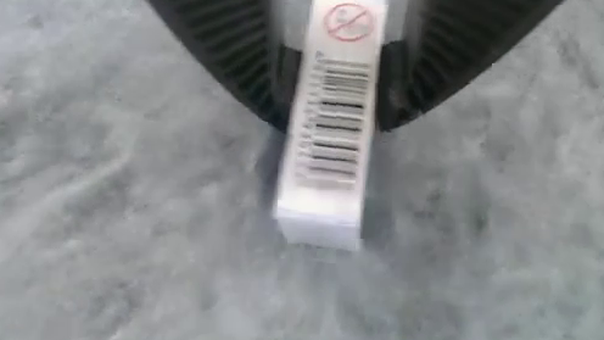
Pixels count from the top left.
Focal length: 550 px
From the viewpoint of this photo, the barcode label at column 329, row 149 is ten centimetres away.
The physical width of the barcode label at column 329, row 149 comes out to one centimetre.
